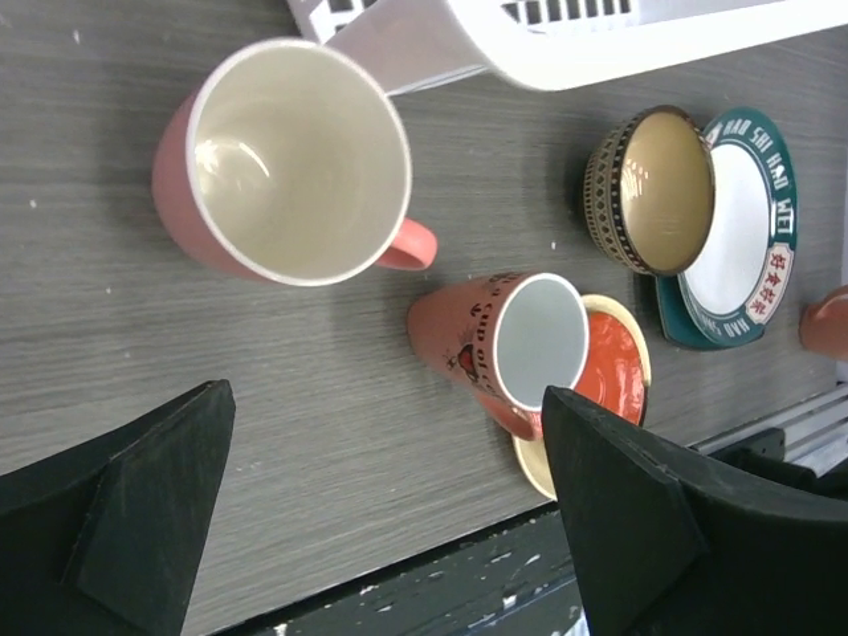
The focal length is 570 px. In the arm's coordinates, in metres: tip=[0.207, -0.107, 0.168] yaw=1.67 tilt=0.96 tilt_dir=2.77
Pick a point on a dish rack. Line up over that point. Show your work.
Dish rack: at (557, 45)
Going straight down, the gripper lands at: (211, 342)
Error right in the image ≈ 0.073 m
Error up in the image ≈ 0.106 m
Image right, in the arm's axes = (cos(yaw), sin(yaw)) = (cos(1.67), sin(1.67)) = (-0.099, 0.995)
Image up, in the arm's axes = (-sin(yaw), cos(yaw)) = (-0.995, -0.099)
Move = error right × image right + error up × image up = 0.073 × (-0.099, 0.995) + 0.106 × (-0.995, -0.099) = (-0.113, 0.062) m
New position = tip + move = (0.207, -0.107) + (-0.113, 0.062) = (0.094, -0.045) m
Distance to move = √((-0.113)² + 0.062²) = 0.129 m
Lined up already (within 0.02 m)? 0.129 ≥ 0.02, so no
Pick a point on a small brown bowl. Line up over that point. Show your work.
Small brown bowl: at (645, 204)
Going straight down, the gripper lands at: (211, 342)
Error right in the image ≈ 0.294 m
Error up in the image ≈ 0.085 m
Image right, in the arm's axes = (cos(yaw), sin(yaw)) = (cos(1.67), sin(1.67)) = (-0.099, 0.995)
Image up, in the arm's axes = (-sin(yaw), cos(yaw)) = (-0.995, -0.099)
Move = error right × image right + error up × image up = 0.294 × (-0.099, 0.995) + 0.085 × (-0.995, -0.099) = (-0.114, 0.284) m
New position = tip + move = (0.207, -0.107) + (-0.114, 0.284) = (0.093, 0.177) m
Distance to move = √((-0.114)² + 0.284²) = 0.306 m
Lined up already (within 0.02 m)? 0.306 ≥ 0.02, so no
